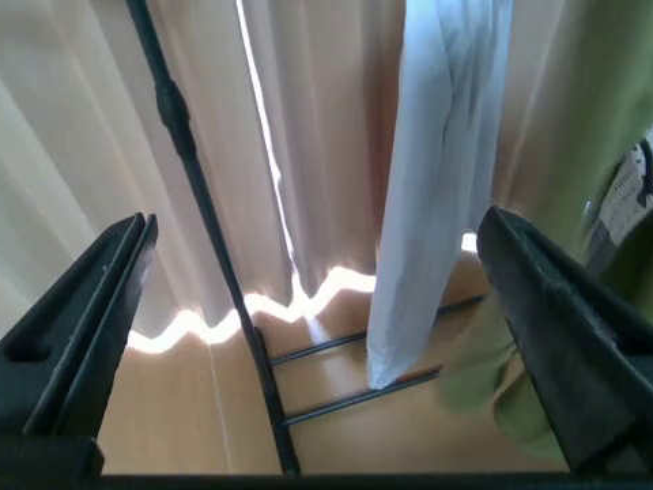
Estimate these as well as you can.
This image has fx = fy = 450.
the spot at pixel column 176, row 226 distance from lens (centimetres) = 87.4
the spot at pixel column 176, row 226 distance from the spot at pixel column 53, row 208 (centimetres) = 22.7
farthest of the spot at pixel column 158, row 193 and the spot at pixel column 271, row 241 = spot at pixel column 271, row 241
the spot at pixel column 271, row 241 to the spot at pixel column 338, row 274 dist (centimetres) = 24.7
